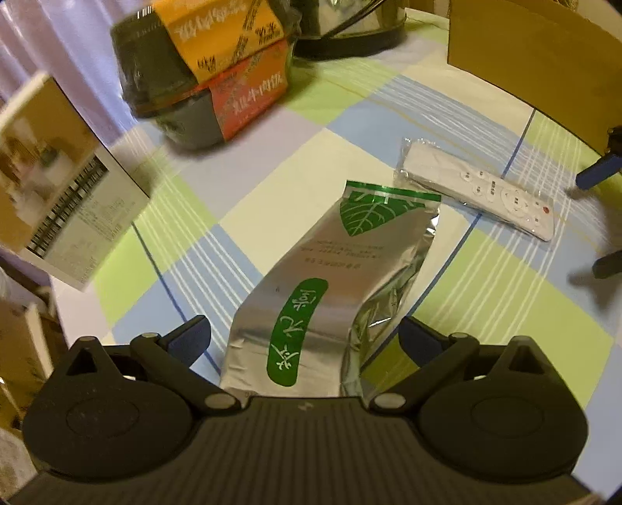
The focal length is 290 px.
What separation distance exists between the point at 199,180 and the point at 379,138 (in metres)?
0.183

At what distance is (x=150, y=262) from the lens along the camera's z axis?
9.52 inches

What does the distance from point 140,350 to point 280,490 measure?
2.55 inches

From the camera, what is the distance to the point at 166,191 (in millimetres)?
281

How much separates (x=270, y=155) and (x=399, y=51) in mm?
264

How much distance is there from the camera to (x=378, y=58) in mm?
330

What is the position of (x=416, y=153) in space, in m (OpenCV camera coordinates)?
(0.090, -0.078, 0.216)

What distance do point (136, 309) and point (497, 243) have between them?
0.305 metres

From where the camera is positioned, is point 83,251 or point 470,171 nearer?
point 470,171

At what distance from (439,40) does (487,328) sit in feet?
1.444

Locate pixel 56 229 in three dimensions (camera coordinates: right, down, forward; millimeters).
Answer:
(-230, -18, 193)

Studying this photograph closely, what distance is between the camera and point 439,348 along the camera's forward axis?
0.094m

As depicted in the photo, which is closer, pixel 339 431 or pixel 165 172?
pixel 339 431

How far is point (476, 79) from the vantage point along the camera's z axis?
11.11 inches

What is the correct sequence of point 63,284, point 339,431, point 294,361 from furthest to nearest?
point 63,284, point 294,361, point 339,431

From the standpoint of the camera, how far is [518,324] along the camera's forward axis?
15.8 centimetres

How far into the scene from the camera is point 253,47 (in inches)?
8.52

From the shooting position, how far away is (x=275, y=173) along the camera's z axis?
260mm

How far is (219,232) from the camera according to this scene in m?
0.242

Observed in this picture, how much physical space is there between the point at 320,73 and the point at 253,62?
13.4 cm

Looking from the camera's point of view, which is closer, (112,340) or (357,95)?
(112,340)

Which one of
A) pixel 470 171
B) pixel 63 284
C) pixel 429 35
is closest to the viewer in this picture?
pixel 470 171

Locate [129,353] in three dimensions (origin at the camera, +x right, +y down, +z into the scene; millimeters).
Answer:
(-58, 34, 79)
